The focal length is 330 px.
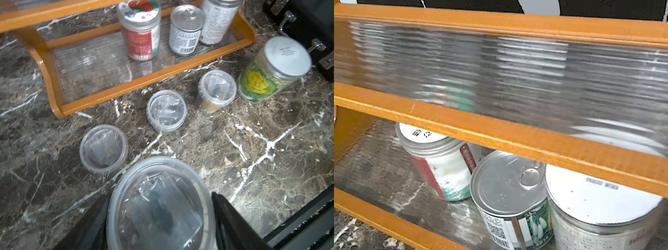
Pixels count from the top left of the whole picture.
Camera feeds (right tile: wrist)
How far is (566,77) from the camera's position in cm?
24.8

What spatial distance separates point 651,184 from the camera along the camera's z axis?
0.552 feet

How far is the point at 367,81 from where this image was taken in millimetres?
299

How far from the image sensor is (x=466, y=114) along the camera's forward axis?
0.775ft

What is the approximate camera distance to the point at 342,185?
439 millimetres

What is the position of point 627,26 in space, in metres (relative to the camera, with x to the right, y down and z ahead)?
(0.098, -0.070, 0.263)

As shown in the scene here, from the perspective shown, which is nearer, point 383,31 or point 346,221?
point 383,31

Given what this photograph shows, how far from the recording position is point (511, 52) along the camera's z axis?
0.945 ft

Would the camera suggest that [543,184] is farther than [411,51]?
No

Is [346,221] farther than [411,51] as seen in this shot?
Yes

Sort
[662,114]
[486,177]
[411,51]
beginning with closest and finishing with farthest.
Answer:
[662,114], [486,177], [411,51]

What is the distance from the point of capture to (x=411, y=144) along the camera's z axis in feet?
1.04

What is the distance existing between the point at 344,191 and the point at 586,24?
35.5 centimetres

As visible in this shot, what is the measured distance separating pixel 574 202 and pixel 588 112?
0.06 m

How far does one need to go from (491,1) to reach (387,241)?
409mm

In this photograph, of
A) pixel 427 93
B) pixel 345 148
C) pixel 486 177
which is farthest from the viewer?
pixel 345 148

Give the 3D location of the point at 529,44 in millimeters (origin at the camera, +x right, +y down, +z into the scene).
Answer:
(24, -62, 289)

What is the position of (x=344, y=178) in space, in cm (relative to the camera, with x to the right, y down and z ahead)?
(-21.6, 7.1, 44.8)

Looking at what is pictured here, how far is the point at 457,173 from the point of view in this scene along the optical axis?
338mm

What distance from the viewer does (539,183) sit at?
0.28 metres

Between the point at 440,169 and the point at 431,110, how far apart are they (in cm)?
10.1

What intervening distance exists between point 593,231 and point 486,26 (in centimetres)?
19.9

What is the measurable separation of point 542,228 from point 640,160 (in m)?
0.14
